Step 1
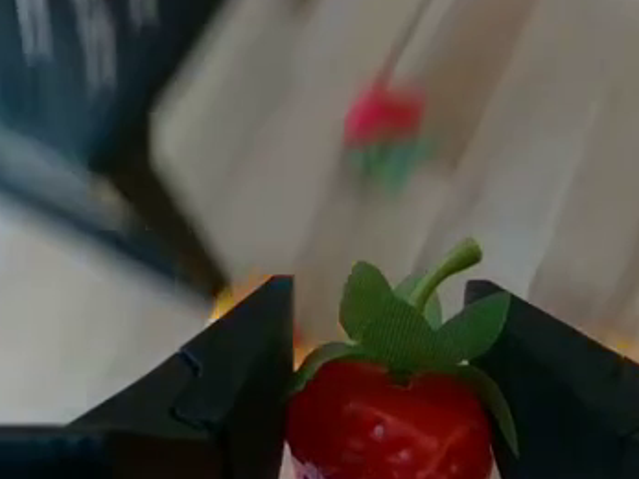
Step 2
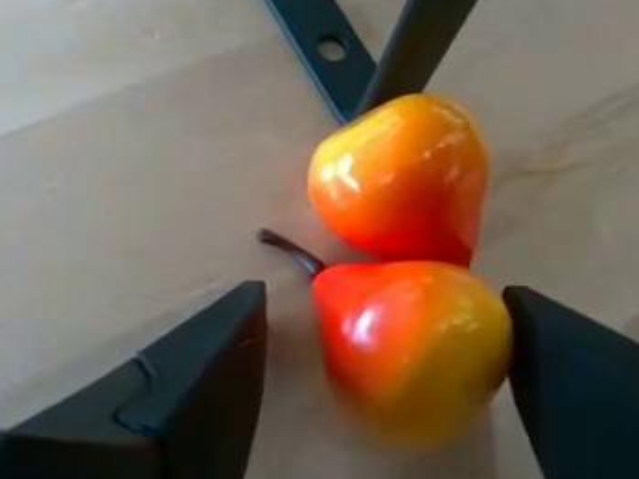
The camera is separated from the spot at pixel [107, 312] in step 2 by 0.107 m.
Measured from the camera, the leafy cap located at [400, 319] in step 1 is 0.093 m away.
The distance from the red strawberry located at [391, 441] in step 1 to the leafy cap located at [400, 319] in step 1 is 0.018 m.
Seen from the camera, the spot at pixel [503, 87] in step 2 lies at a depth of 0.134 m.
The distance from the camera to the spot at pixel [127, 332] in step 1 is 0.236 m.
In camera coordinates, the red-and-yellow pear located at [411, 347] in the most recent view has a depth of 0.087 m.
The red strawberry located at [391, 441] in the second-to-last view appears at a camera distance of 0.083 m.
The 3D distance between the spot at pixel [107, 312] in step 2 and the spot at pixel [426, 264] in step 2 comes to 0.056 m.
